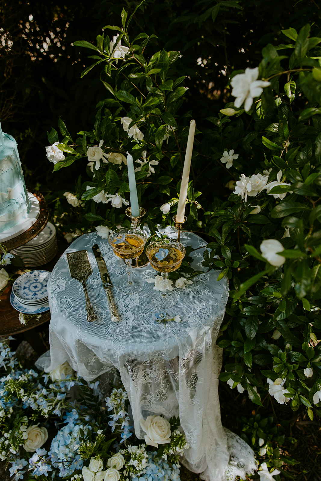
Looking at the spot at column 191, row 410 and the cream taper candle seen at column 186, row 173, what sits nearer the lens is the cream taper candle seen at column 186, row 173.
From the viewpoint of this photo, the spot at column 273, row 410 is 1.419m away.
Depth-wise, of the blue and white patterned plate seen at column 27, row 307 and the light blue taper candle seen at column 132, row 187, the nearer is the light blue taper candle.
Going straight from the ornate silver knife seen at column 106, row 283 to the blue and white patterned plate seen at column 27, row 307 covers 0.358m.
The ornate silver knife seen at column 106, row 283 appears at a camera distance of 1.101m.
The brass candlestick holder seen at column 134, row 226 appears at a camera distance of 1.132m.
